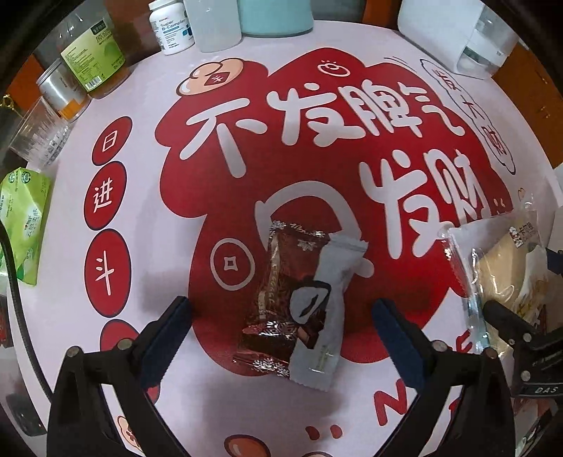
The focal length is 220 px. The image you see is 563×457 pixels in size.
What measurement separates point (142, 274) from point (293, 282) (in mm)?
96

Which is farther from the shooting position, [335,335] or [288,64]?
[288,64]

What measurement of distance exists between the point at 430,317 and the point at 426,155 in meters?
0.127

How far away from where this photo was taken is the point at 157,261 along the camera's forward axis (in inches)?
4.72

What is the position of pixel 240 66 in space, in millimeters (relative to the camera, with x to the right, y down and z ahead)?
(-42, -181, 172)

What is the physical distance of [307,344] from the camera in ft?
0.321

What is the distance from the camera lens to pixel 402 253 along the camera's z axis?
120mm

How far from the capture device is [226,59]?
0.178 metres

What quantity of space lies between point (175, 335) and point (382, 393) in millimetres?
124

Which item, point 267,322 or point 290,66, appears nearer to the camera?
point 267,322

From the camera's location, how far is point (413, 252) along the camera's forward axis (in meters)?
0.120

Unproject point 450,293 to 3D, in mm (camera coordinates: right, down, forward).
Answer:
(118, 38, 112)

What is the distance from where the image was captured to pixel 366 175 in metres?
0.134

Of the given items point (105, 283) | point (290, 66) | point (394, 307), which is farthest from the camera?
point (290, 66)

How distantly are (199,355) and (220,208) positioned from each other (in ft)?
0.293

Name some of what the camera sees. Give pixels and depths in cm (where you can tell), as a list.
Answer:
- white appliance (457,35)
- red-printed tablecloth (316,148): 14.0 cm
- dark snack packet (271,299): 10.2 cm
- vitamin bottle (170,25)

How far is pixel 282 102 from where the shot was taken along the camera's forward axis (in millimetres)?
153

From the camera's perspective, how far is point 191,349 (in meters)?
0.106
